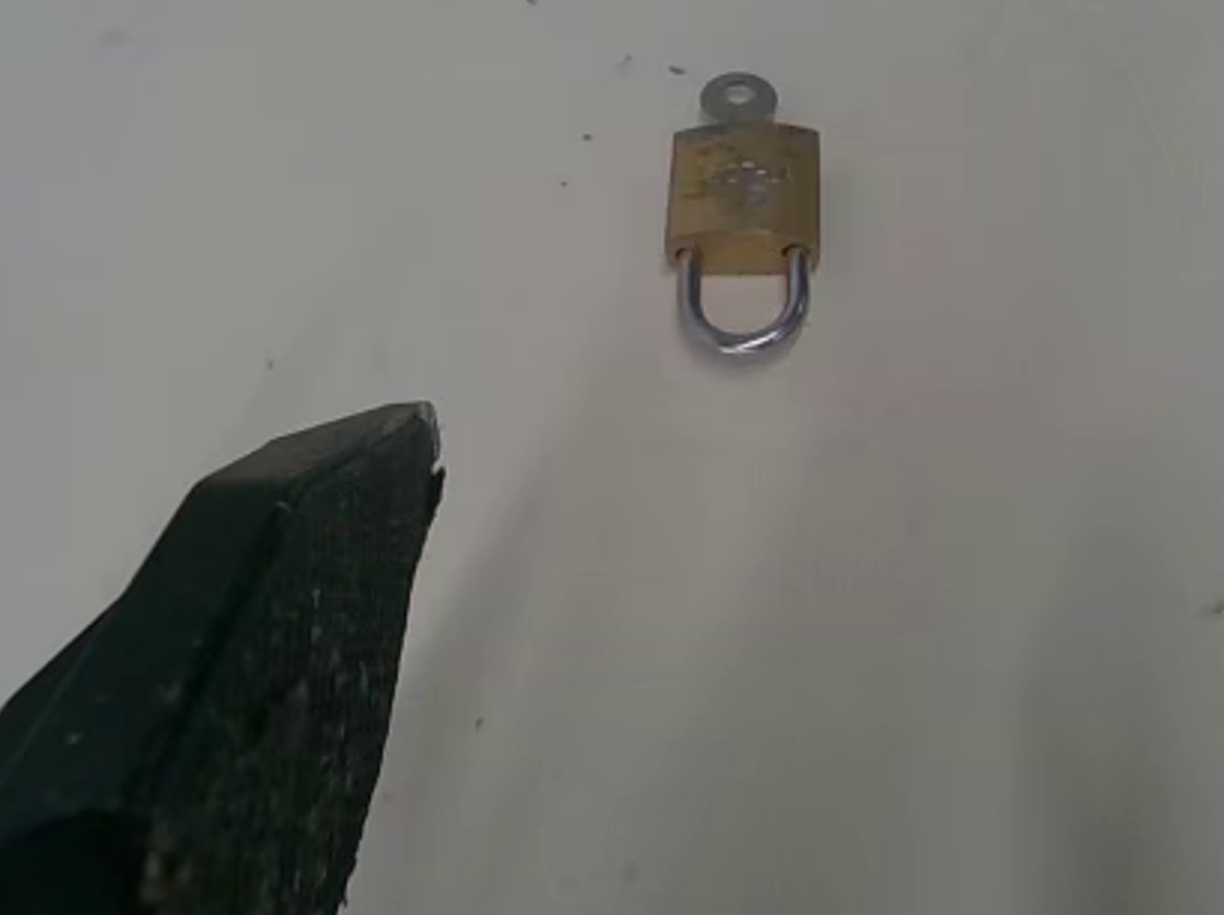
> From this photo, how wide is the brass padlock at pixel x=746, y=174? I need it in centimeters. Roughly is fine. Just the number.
2
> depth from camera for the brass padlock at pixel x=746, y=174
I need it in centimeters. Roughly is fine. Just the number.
17
